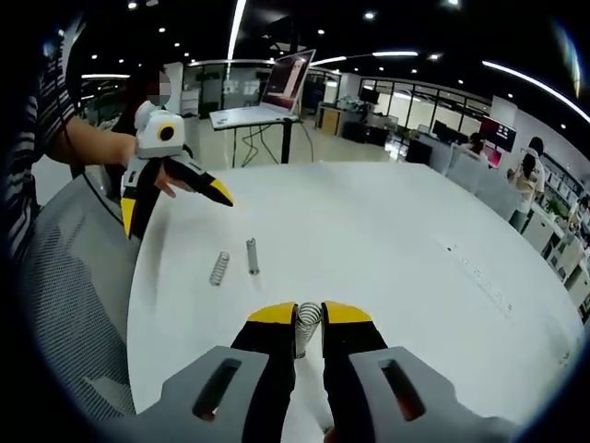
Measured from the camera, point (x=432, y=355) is 16.0 centimeters away.
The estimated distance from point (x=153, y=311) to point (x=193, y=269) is 9.1 centimeters.
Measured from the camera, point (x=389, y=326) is 20.5 centimeters away.
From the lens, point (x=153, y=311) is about 17.8 centimeters away.
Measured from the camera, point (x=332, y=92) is 500.6 centimeters away.
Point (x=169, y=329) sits 16.6 centimeters from the camera.
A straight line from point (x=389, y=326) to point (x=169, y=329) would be 27.4 centimeters long.
